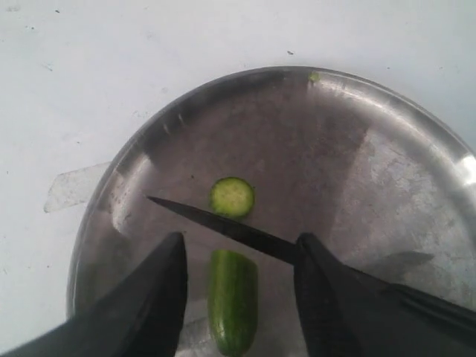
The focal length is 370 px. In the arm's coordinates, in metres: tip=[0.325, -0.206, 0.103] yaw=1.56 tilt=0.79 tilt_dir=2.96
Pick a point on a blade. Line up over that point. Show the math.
Blade: pixel (223, 225)
Going straight down, the gripper lands at: (218, 280)
Offset right in the image ~ 0.005 m
Offset up in the image ~ 0.032 m
Image right, in the arm's axes = (cos(yaw), sin(yaw)) = (cos(1.56), sin(1.56)) = (0.011, 1.000)
Image up, in the arm's axes = (-sin(yaw), cos(yaw)) = (-1.000, 0.011)
Move = offset right * image right + offset up * image up = 0.005 * (0.011, 1.000) + 0.032 * (-1.000, 0.011) = (-0.032, 0.005) m
New position = tip + move = (0.325, -0.206) + (-0.032, 0.005) = (0.293, -0.201) m
Distance to move = sqrt((-0.032)**2 + 0.005**2) = 0.032 m
Already lined up (within 0.02 m)? 0.032 >= 0.02, so no
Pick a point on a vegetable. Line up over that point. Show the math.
Vegetable: pixel (233, 297)
Going straight down, the gripper lands at: (218, 280)
Offset right in the image ~ 0.007 m
Offset up in the image ~ -0.007 m
Image right, in the arm's axes = (cos(yaw), sin(yaw)) = (cos(1.56), sin(1.56)) = (0.011, 1.000)
Image up, in the arm's axes = (-sin(yaw), cos(yaw)) = (-1.000, 0.011)
Move = offset right * image right + offset up * image up = 0.007 * (0.011, 1.000) + (-0.007) * (-1.000, 0.011) = (0.007, 0.007) m
New position = tip + move = (0.325, -0.206) + (0.007, 0.007) = (0.332, -0.199) m
Distance to move = sqrt(0.007**2 + 0.007**2) = 0.010 m
Already lined up (within 0.02 m)? 0.010 < 0.02, so yes
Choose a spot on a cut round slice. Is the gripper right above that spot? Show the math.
Cut round slice: pixel (233, 195)
Going straight down, the gripper lands at: (218, 280)
Offset right in the image ~ 0.009 m
Offset up in the image ~ 0.045 m
Image right, in the arm's axes = (cos(yaw), sin(yaw)) = (cos(1.56), sin(1.56)) = (0.011, 1.000)
Image up, in the arm's axes = (-sin(yaw), cos(yaw)) = (-1.000, 0.011)
Move = offset right * image right + offset up * image up = 0.009 * (0.011, 1.000) + 0.045 * (-1.000, 0.011) = (-0.045, 0.009) m
New position = tip + move = (0.325, -0.206) + (-0.045, 0.009) = (0.280, -0.197) m
Distance to move = sqrt((-0.045)**2 + 0.009**2) = 0.046 m
Lined up (within 0.02 m)? 0.046 >= 0.02, so no
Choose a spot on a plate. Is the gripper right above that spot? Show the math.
Plate: pixel (401, 172)
Going straight down, the gripper lands at: (218, 280)
Offset right in the image ~ 0.121 m
Offset up in the image ~ 0.072 m
Image right, in the arm's axes = (cos(yaw), sin(yaw)) = (cos(1.56), sin(1.56)) = (0.011, 1.000)
Image up, in the arm's axes = (-sin(yaw), cos(yaw)) = (-1.000, 0.011)
Move = offset right * image right + offset up * image up = 0.121 * (0.011, 1.000) + 0.072 * (-1.000, 0.011) = (-0.071, 0.122) m
New position = tip + move = (0.325, -0.206) + (-0.071, 0.122) = (0.254, -0.084) m
Distance to move = sqrt((-0.071)**2 + 0.122**2) = 0.141 m
Lined up (within 0.02 m)? 0.141 >= 0.02, so no
